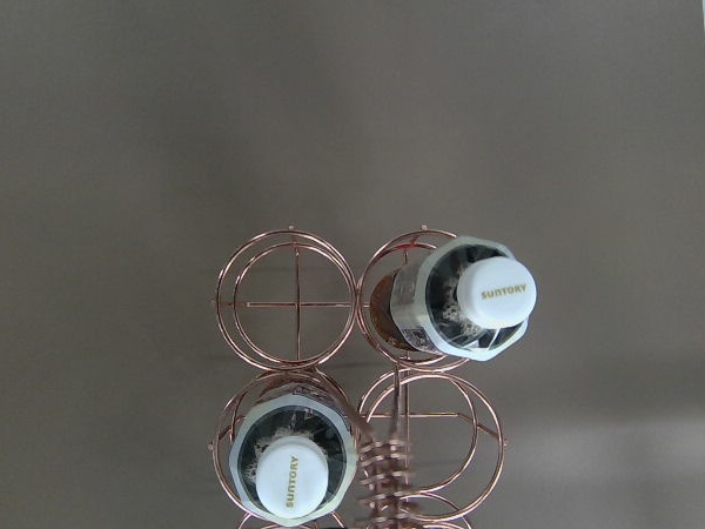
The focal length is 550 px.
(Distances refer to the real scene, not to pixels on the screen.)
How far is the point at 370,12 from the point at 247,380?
369 millimetres

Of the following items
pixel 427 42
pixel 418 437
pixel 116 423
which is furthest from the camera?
pixel 427 42

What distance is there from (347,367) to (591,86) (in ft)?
1.23

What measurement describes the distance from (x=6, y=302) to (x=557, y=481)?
52.2cm

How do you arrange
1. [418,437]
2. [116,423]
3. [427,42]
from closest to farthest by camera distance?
[116,423] < [418,437] < [427,42]

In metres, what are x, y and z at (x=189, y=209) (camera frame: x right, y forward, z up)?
(-0.147, 0.492, 0.049)

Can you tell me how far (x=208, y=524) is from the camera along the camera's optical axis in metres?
0.47

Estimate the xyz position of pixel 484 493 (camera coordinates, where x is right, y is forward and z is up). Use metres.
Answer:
(0.120, 0.497, -0.208)

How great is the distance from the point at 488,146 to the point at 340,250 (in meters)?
0.18

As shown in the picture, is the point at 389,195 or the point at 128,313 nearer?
the point at 128,313

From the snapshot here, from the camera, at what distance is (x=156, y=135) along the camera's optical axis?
494 mm

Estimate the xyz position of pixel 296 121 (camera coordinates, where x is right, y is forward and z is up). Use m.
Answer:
(-0.052, 0.513, 0.134)

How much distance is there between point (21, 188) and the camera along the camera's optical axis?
1.553ft

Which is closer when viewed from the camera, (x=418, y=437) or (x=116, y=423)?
(x=116, y=423)

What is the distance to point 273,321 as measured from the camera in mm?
493

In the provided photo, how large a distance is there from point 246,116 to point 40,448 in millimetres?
340

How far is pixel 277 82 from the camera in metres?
0.51

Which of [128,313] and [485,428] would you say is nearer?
[128,313]

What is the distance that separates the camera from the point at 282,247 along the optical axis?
19.71 inches

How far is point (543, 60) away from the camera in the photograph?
1.817 ft

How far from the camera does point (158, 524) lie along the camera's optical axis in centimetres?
46.4

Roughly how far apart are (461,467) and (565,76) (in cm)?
39.7

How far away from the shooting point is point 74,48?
1.608 ft
